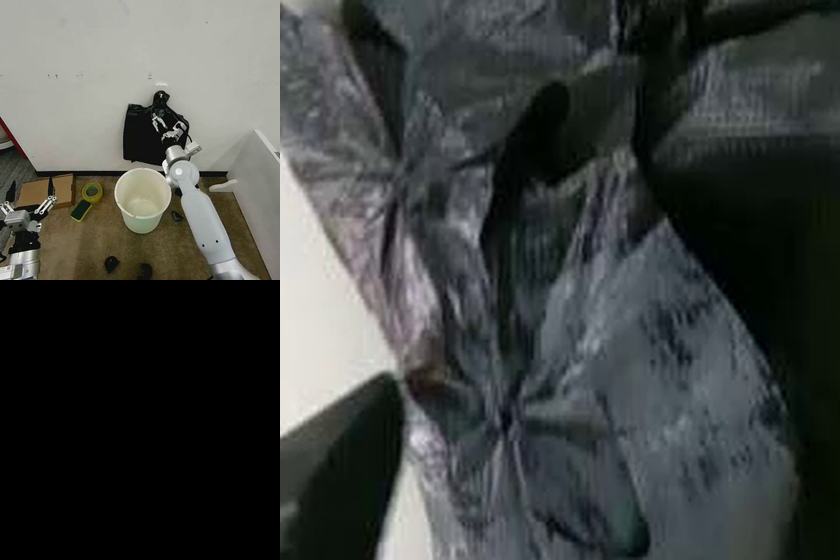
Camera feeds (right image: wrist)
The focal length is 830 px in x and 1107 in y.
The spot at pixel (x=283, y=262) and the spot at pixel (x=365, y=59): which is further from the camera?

Looks like the spot at pixel (x=283, y=262).

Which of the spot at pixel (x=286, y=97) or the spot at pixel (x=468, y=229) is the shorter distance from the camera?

It looks like the spot at pixel (x=468, y=229) is nearer.

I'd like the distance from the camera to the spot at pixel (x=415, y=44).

I'd estimate 0.129 m.

